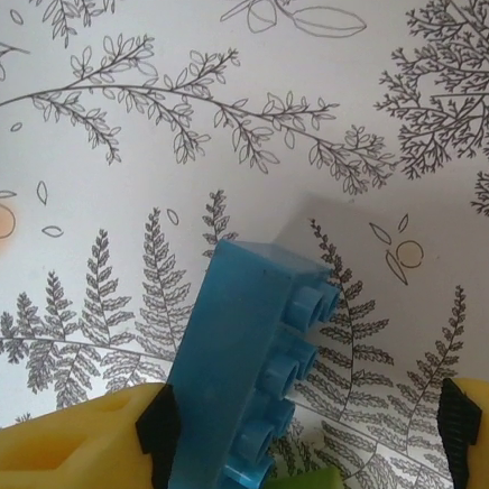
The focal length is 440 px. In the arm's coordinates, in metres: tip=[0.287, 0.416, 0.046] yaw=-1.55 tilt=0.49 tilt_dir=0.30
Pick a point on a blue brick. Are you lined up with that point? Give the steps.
Blue brick: pixel (243, 352)
Going straight down, the gripper lands at: (322, 365)
Gap right in the picture: about -0.014 m
Gap up in the picture: about 0.011 m
Picture right, in the arm's axes = (cos(yaw), sin(yaw)) = (cos(-1.55), sin(-1.55)) = (0.021, -1.000)
Picture up, in the arm's axes = (-sin(yaw), cos(yaw)) = (1.000, 0.021)
Move = gap right * picture right + gap up * picture up = -0.014 * (0.021, -1.000) + 0.011 * (1.000, 0.021) = (0.011, 0.014) m
New position = tip + move = (0.287, 0.416) + (0.011, 0.014) = (0.298, 0.430) m
Length of the move = sqrt(0.011^2 + 0.014^2) = 0.018 m
Lined up (within 0.02 m)? 0.018 < 0.02, so yes
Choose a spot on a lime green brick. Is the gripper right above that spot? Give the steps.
Lime green brick: pixel (320, 483)
Going straight down, the gripper lands at: (322, 365)
Gap right in the picture: about -0.001 m
Gap up in the picture: about -0.030 m
Picture right, in the arm's axes = (cos(yaw), sin(yaw)) = (cos(-1.55), sin(-1.55)) = (0.021, -1.000)
Picture up, in the arm's axes = (-sin(yaw), cos(yaw)) = (1.000, 0.021)
Move = gap right * picture right + gap up * picture up = -0.001 * (0.021, -1.000) + (-0.030) * (1.000, 0.021) = (-0.030, 0.000) m
New position = tip + move = (0.287, 0.416) + (-0.030, 0.000) = (0.257, 0.416) m
Length of the move = sqrt((-0.030)^2 + 0.000^2) = 0.030 m
Lined up (within 0.02 m)? 0.030 >= 0.02, so no
